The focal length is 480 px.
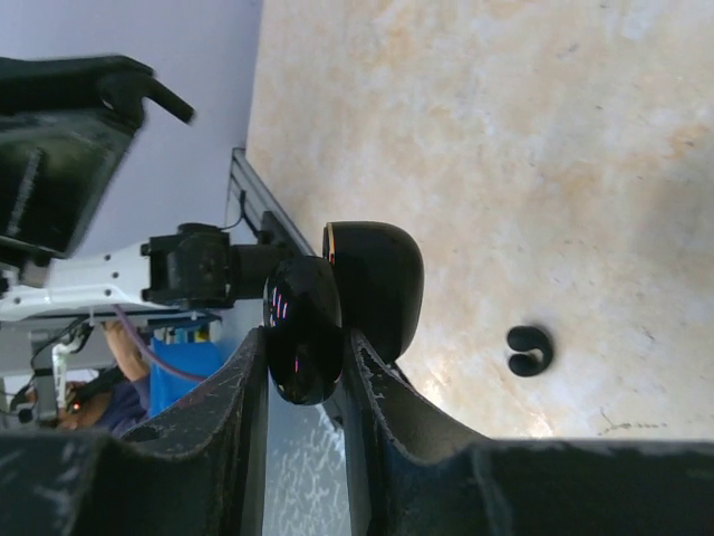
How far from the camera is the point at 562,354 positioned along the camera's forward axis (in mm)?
241

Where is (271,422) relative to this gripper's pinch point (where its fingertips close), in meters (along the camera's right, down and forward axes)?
(-0.097, 0.180, 0.474)

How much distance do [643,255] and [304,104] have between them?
0.395 metres

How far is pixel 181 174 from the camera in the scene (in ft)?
2.483

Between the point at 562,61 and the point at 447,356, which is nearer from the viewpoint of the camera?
the point at 562,61

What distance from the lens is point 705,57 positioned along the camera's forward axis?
184 millimetres

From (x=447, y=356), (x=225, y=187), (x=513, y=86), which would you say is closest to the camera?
(x=513, y=86)

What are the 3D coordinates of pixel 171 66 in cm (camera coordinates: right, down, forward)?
(-26.5, -28.7, 66.9)

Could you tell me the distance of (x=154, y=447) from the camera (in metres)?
0.064

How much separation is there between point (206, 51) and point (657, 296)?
668 mm

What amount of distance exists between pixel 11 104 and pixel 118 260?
1.106 feet

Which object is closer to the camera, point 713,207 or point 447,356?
point 713,207

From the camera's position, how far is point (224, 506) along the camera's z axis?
0.066 m

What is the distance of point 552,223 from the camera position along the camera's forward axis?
244mm

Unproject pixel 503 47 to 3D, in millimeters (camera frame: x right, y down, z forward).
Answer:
(79, -120, 268)

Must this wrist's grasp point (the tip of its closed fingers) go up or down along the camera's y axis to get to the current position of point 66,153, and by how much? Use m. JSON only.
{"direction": "up", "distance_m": 0.058}

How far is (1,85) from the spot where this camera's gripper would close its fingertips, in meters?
0.135

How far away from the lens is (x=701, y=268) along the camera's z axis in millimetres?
187

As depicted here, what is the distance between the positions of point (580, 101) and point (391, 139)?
0.164 meters

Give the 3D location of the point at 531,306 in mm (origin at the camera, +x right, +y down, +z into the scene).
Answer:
(90, 20, 257)

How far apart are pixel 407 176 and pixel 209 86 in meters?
0.483

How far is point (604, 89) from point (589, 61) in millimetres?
16

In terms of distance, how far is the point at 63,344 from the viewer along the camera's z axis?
0.782m

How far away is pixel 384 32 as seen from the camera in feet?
1.223

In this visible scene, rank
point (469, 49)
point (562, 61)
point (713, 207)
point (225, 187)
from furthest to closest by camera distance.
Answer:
point (225, 187)
point (469, 49)
point (562, 61)
point (713, 207)

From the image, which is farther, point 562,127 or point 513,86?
point 513,86

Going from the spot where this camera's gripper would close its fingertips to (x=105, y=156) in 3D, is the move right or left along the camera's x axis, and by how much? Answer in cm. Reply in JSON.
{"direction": "left", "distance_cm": 6.6}
